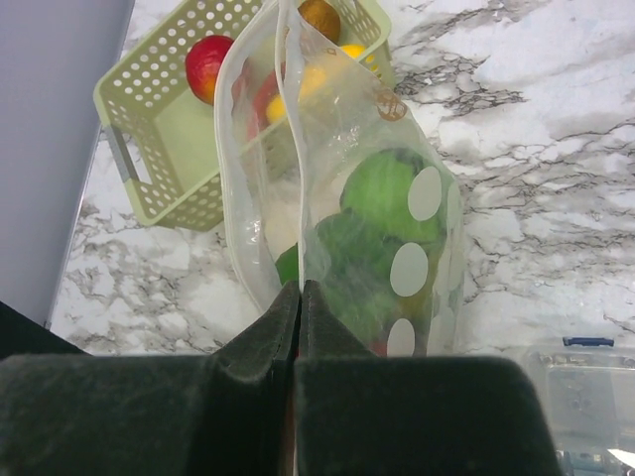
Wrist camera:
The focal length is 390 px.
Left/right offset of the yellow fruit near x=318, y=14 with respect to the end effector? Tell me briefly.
Probably 0.8cm right.
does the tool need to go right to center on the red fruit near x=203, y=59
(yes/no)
No.
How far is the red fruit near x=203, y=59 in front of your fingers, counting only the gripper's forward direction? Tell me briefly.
Around 32.6cm forward.
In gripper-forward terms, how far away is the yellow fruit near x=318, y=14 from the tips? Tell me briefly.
Still 34.9cm.
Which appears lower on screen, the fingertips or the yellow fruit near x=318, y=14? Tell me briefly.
The fingertips are lower in the photo.
